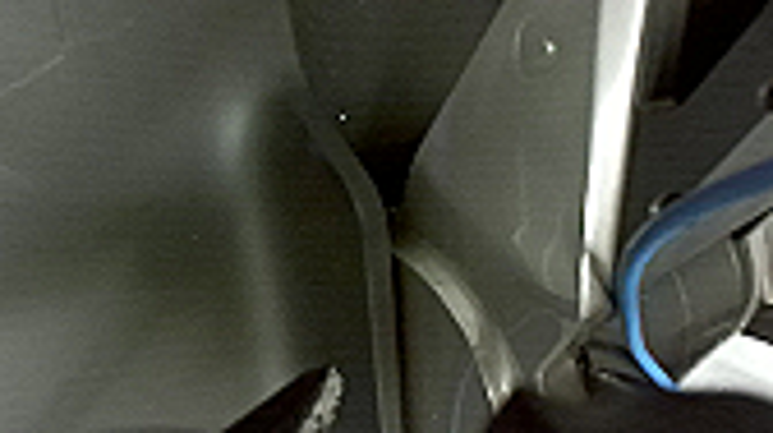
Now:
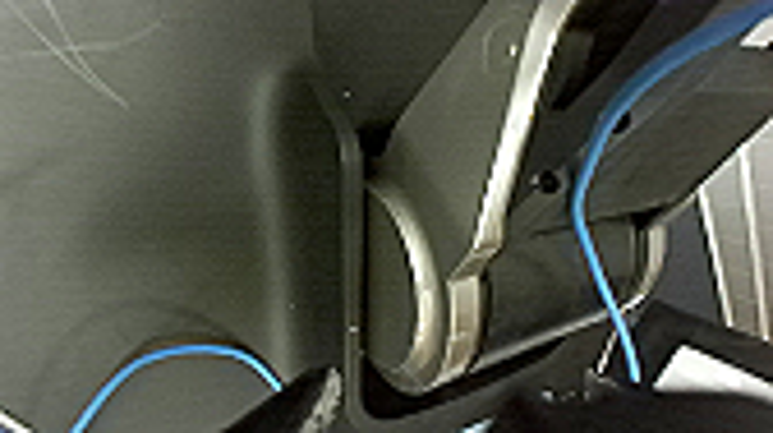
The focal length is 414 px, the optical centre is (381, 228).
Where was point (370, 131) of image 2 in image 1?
[376, 153]
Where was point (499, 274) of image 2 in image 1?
[594, 354]
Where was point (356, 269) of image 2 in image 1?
[391, 354]
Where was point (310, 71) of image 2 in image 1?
[295, 94]
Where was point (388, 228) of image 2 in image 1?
[433, 305]
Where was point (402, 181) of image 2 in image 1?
[439, 238]
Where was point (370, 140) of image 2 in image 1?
[378, 165]
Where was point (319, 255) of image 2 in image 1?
[339, 339]
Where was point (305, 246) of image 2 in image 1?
[319, 327]
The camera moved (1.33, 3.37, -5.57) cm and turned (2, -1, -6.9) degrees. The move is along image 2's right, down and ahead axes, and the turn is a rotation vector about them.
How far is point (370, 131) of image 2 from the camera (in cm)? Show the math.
In image 1: (376, 153)
Lens distortion: small
With the camera's turn undone = (376, 153) rotated by (-2, 1, 6.9) degrees = (391, 168)
Disparity in y = 168 - 131 = 37 px
Pixels from centre = 168 - 228 = -60 px
Depth = (focal length * move down - pixels from centre * move ahead) / disparity = (414 * 3.37 - (-60) * (-5.57)) / 37 = (1395.18 - 334.2) / 37 = 1060.98 / 37 = 28.7 cm
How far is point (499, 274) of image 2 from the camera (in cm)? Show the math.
In image 1: (594, 354)
Lens distortion: small
With the camera's turn undone = (594, 354) rotated by (-2, 1, 6.9) degrees = (588, 397)
Disparity in y = 397 - 274 = 123 px
Pixels from centre = 397 - 228 = 169 px
Depth = (focal length * move down - pixels from centre * move ahead) / disparity = (414 * 3.37 - 169 * (-5.57)) / 123 = (1395.18 - (-941.33)) / 123 = 2336.51 / 123 = 19.0 cm
